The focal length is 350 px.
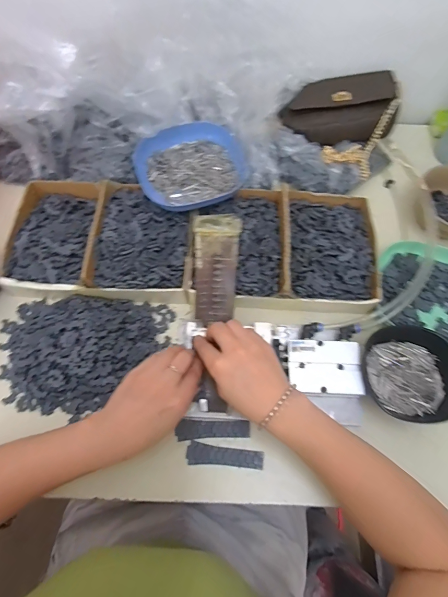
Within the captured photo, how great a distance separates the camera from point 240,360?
35.6 cm

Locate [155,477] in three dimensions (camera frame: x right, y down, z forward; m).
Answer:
(-0.076, 0.197, 0.382)

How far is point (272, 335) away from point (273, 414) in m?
0.117

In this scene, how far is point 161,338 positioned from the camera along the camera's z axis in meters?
0.447

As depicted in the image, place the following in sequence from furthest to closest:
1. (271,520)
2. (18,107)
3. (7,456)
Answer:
(271,520), (18,107), (7,456)

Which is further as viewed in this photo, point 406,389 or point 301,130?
point 301,130

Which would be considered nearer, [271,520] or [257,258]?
[257,258]

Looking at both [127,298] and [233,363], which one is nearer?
[233,363]

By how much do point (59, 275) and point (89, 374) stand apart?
0.141m

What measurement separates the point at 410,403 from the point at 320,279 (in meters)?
0.175

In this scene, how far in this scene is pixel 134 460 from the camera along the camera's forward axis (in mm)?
388

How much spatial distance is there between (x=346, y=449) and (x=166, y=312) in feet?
0.870

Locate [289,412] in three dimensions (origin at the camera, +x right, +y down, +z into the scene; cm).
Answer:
(6.2, 10.9, 33.1)

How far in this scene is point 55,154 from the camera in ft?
1.663

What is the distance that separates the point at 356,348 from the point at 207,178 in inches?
11.82

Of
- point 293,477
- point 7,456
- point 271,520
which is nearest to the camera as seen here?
point 7,456

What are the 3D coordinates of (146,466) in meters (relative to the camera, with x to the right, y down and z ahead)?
(-0.086, 0.187, 0.386)

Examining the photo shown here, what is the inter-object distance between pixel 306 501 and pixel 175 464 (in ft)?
0.477

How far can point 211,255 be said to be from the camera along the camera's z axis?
0.419m

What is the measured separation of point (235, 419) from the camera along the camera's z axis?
0.400m

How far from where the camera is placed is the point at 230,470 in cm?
38.5

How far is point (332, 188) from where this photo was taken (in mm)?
517

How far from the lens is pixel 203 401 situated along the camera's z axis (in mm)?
398
